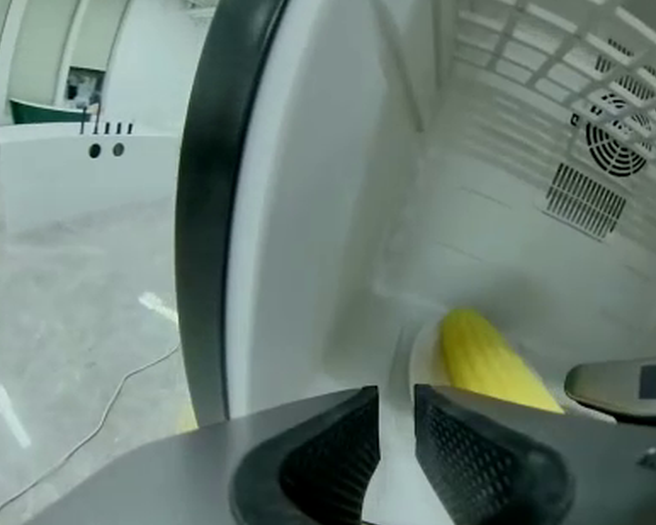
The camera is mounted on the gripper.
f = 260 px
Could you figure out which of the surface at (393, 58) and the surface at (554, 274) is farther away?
The surface at (554, 274) is the more distant one.
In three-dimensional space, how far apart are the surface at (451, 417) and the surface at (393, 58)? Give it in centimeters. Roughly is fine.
Looks like 13 centimetres.
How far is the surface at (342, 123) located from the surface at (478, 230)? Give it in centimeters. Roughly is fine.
My estimate is 20 centimetres.
